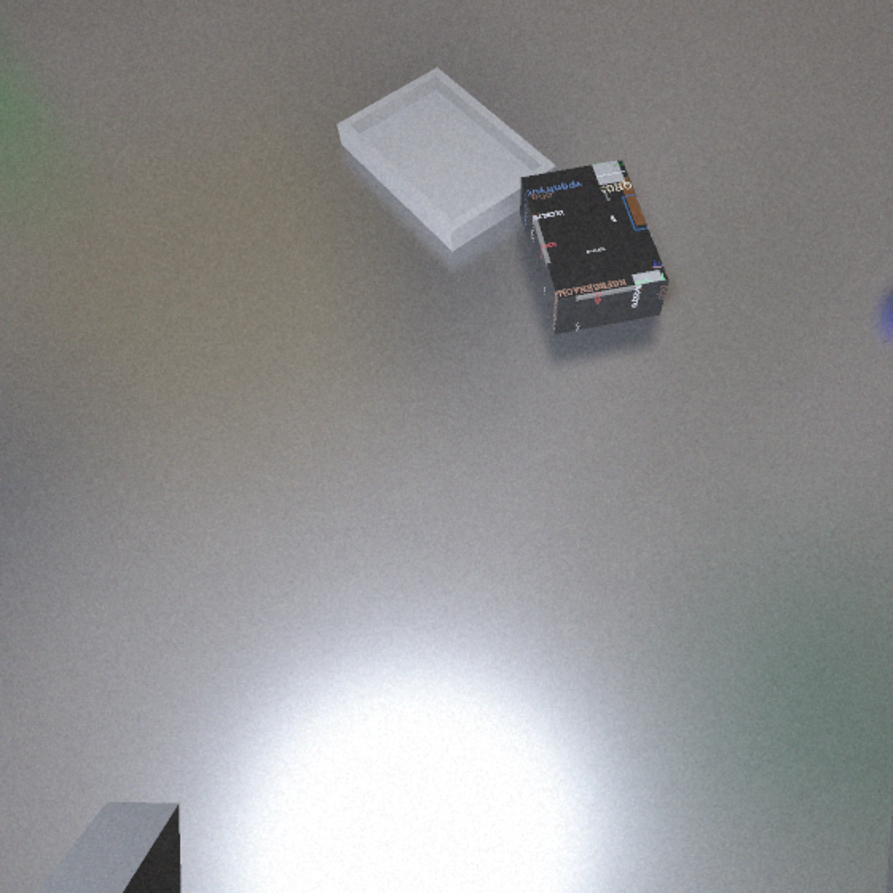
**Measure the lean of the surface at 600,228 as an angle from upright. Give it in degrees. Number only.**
90

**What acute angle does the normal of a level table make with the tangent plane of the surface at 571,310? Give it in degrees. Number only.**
0

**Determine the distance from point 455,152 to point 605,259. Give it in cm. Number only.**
16.4

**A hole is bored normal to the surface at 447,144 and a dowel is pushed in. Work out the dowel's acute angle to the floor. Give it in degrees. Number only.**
90

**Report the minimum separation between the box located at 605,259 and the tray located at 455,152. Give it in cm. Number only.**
0.5

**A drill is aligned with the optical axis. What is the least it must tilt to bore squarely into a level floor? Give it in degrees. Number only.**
28

